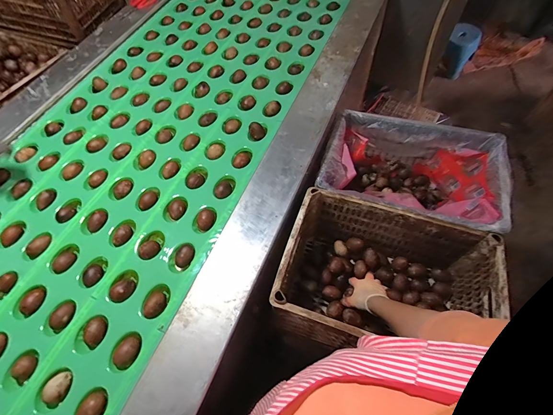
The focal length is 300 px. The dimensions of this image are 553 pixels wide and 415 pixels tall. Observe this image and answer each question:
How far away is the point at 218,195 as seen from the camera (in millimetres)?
718

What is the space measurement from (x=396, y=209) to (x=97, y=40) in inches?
43.00

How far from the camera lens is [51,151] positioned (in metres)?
0.806

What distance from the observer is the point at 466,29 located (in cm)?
177.7

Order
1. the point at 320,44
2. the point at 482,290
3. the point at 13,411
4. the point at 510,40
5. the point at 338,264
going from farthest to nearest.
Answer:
1. the point at 510,40
2. the point at 320,44
3. the point at 338,264
4. the point at 482,290
5. the point at 13,411

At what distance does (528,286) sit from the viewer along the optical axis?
128.5cm

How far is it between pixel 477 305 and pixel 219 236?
0.574 metres

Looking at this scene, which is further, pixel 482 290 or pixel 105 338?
pixel 482 290

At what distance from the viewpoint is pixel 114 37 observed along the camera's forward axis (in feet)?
3.338

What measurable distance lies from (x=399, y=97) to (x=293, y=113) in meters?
1.127

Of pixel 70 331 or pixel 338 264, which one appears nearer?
pixel 70 331

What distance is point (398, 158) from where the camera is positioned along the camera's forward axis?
0.935 metres

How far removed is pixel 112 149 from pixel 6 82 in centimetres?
66.8

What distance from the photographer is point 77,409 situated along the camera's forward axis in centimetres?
50.4

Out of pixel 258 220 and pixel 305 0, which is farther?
pixel 305 0

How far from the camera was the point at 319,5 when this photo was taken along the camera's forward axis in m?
1.125

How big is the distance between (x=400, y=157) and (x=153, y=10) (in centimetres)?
104.6

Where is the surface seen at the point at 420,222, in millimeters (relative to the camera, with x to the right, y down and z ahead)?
(329, 35, 688)

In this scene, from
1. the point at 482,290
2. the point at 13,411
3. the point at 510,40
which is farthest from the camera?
the point at 510,40

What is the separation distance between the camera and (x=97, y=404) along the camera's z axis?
0.510m

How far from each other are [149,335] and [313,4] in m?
1.196

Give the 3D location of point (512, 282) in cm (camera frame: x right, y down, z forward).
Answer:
(102.1, 32.6, 130.0)

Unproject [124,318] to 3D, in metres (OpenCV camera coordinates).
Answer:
(-0.294, 0.215, 0.583)
